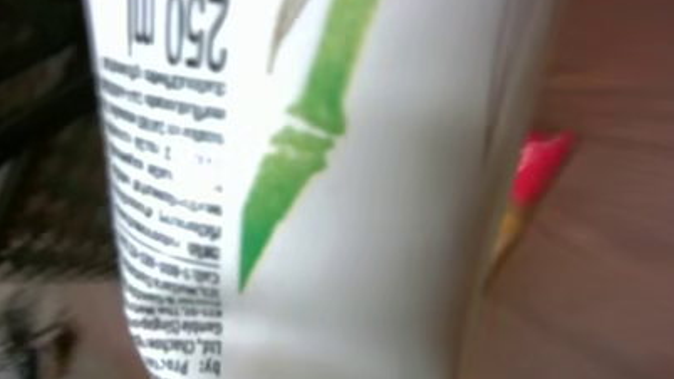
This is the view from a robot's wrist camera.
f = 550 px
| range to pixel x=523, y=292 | 17.4 inches |
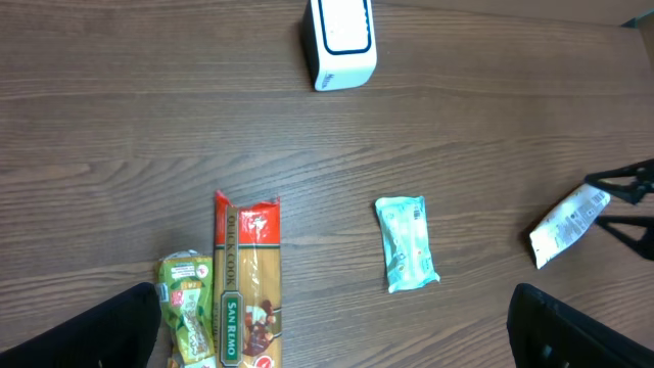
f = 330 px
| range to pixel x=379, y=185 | 19.7 inches |
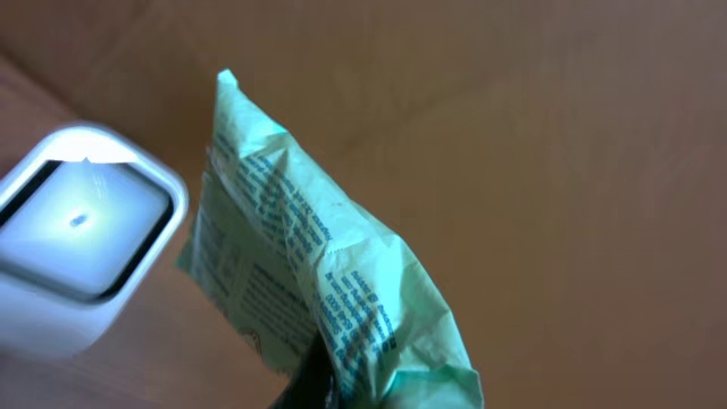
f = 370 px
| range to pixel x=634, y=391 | 18.2 inches |
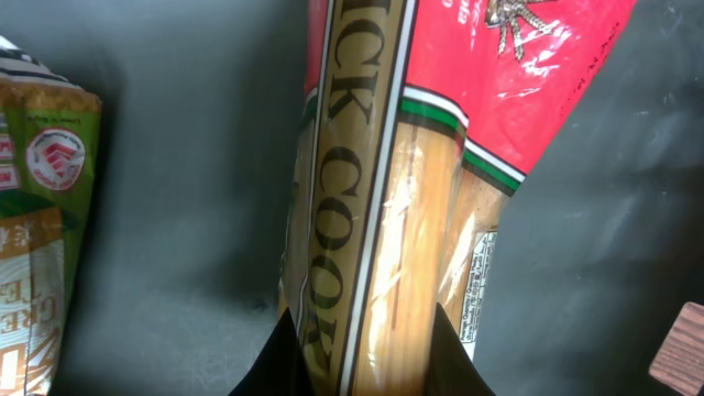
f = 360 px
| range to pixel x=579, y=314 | 4.8 inches |
